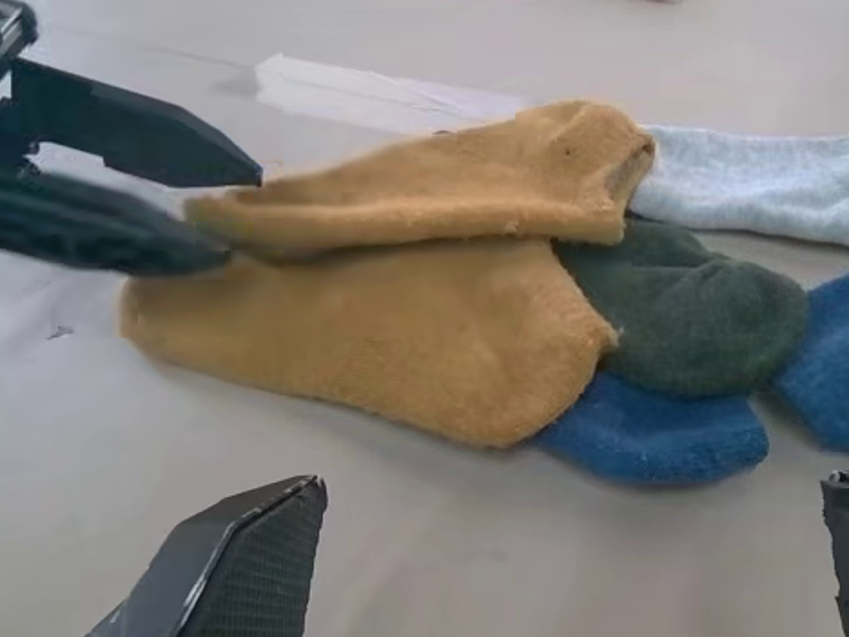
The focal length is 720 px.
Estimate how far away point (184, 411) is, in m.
0.224
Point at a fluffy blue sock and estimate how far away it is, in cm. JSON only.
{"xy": [630, 434], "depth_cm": 20.0}
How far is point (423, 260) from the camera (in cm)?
23.7
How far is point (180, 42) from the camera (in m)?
0.432
